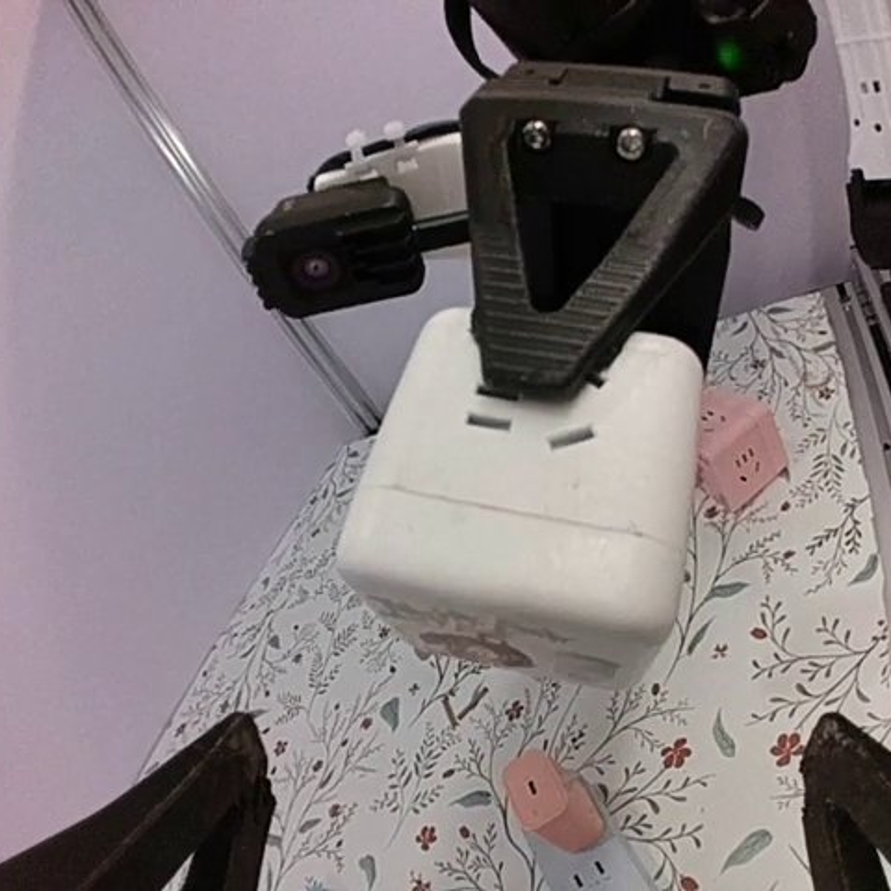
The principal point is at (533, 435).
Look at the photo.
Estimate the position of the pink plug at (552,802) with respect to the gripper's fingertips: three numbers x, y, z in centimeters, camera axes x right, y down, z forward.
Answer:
0.8, 11.5, 16.3
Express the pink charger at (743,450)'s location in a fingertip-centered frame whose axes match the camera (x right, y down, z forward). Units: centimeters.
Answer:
14.4, -4.3, 32.6
